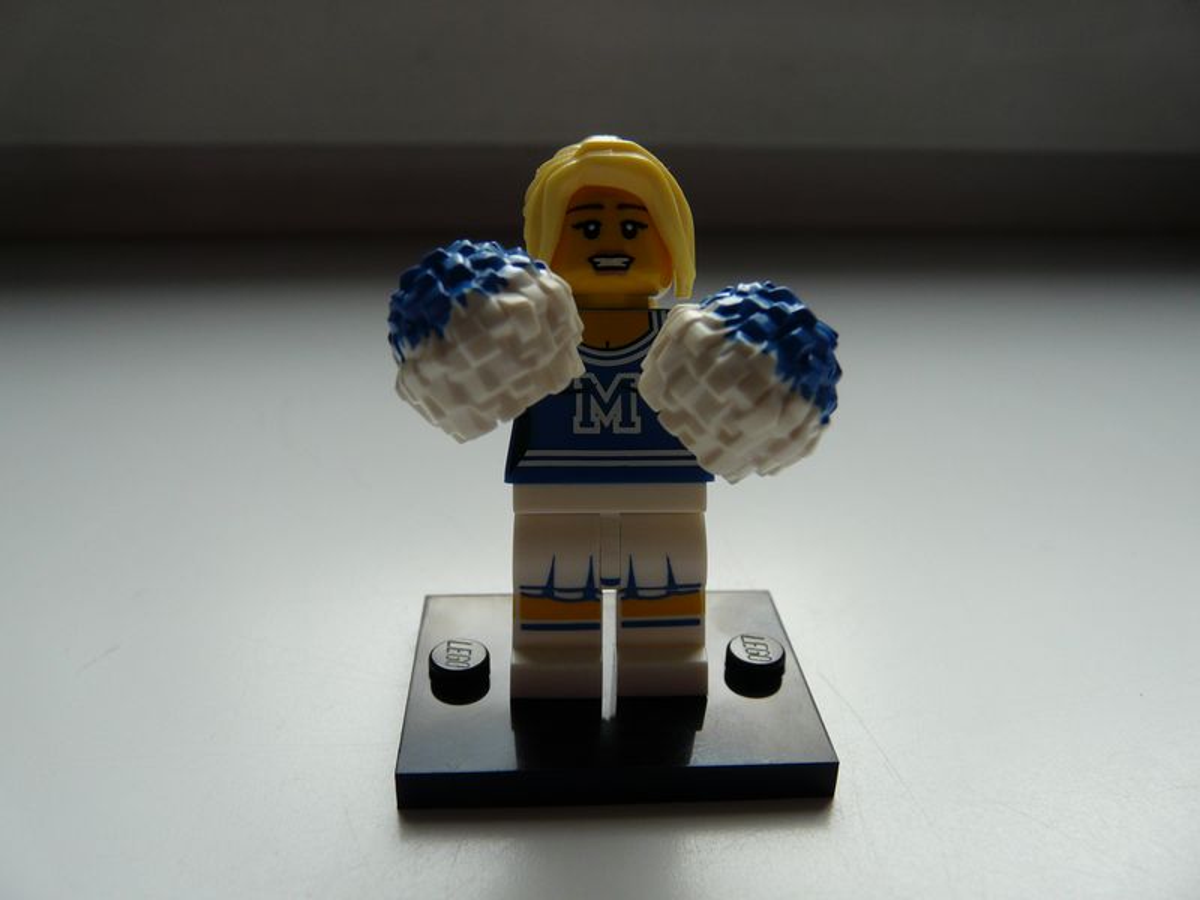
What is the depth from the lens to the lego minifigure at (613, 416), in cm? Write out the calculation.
Edges: (620, 137), (620, 695)
Physical size parallel to the image plane ≈ 4.3 cm
Size in pixels = 695 - 137 = 558 px
Focal length ≈ 970 px
Depth = focal length × physical size / size in pixels = 970 × 4.3 / 558 = 7.5 cm
